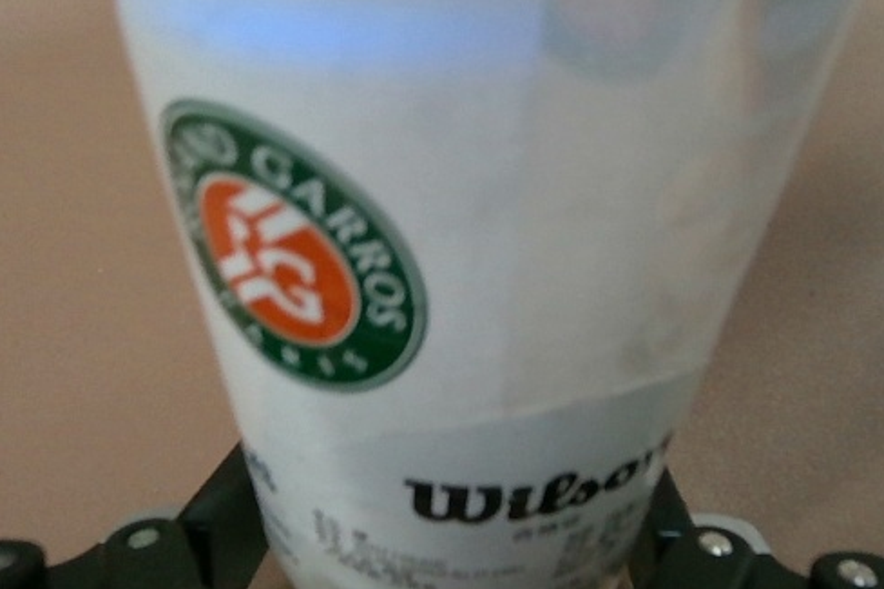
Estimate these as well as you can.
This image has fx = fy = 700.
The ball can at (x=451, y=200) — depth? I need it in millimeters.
62 millimetres.
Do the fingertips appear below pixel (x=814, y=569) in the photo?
No.
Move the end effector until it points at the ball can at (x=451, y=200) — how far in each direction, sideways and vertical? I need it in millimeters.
Right by 7 millimetres, then up by 73 millimetres.
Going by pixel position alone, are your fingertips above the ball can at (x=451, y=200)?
No.
